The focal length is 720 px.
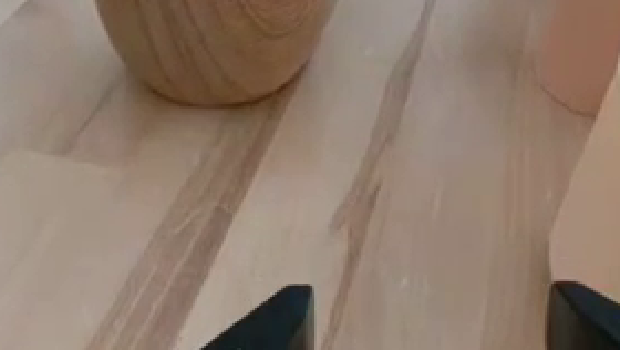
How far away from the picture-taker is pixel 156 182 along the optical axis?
271mm

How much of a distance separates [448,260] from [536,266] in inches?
1.25

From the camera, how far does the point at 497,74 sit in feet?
1.060

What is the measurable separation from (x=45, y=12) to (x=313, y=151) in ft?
0.504

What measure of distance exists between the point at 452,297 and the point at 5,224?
15.7 cm

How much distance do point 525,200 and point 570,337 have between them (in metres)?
0.184

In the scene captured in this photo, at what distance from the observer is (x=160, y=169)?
0.906 ft

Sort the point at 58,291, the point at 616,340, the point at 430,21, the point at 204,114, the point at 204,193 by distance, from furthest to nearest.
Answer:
the point at 430,21 > the point at 204,114 > the point at 204,193 > the point at 58,291 > the point at 616,340

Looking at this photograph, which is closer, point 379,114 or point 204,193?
point 204,193

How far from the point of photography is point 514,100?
311 millimetres

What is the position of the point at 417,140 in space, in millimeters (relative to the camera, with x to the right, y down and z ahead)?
(44, -14, 291)

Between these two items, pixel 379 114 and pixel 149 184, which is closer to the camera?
pixel 149 184

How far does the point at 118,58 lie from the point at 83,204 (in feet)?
0.279

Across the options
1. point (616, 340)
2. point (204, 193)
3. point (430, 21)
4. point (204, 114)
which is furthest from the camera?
point (430, 21)

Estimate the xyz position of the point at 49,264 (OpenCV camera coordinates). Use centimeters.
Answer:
(-8.6, 3.0, 24.4)

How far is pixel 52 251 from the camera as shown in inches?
9.75

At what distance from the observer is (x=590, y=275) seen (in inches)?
8.10

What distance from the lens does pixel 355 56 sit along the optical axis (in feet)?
1.078

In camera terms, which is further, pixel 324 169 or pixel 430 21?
pixel 430 21

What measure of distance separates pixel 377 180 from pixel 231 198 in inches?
2.20

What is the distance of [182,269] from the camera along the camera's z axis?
0.800 feet

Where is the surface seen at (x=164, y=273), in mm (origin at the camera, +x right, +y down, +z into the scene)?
(-48, 33, 243)

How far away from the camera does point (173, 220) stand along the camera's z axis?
259 mm
